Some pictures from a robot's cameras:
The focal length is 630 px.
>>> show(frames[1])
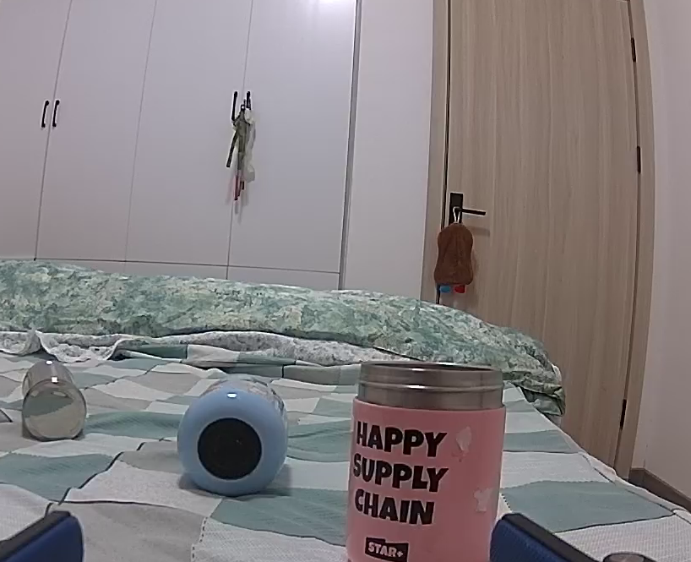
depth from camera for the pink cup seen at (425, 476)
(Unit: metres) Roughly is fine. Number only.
0.3
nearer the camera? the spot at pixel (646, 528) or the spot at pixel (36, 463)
spot at pixel (646, 528)
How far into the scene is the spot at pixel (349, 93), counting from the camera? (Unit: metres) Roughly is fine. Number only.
2.4
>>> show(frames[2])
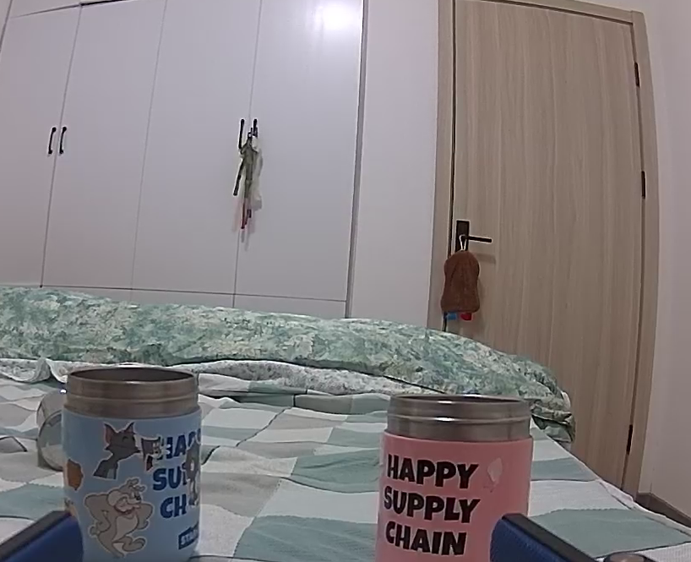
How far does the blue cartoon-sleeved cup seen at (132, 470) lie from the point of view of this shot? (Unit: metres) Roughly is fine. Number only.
0.3
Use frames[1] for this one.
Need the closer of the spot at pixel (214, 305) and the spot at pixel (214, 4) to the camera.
spot at pixel (214, 305)
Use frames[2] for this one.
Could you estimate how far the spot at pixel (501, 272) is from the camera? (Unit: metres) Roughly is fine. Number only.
2.4
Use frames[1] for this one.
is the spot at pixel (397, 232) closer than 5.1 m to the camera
Yes
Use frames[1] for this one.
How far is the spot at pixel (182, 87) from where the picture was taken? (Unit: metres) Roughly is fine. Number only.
2.5
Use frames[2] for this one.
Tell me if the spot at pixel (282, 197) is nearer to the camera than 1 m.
No
